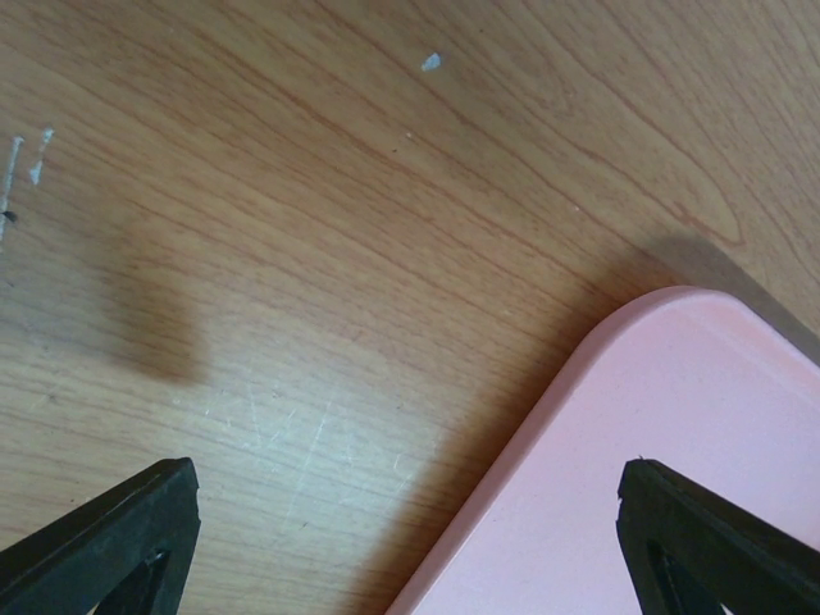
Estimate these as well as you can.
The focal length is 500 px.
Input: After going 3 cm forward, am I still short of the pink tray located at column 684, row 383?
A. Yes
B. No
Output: A.
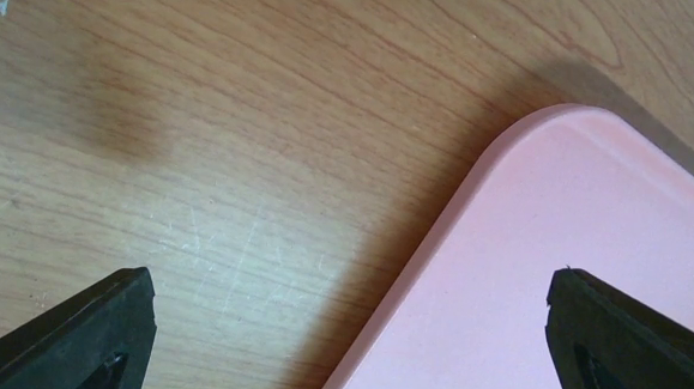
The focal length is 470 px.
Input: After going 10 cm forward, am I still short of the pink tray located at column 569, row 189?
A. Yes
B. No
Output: B.
